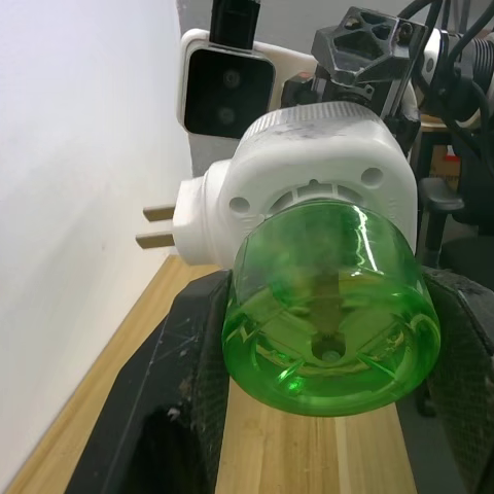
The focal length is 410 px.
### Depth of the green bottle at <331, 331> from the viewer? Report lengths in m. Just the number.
0.08

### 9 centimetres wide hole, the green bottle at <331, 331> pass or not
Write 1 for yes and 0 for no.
1

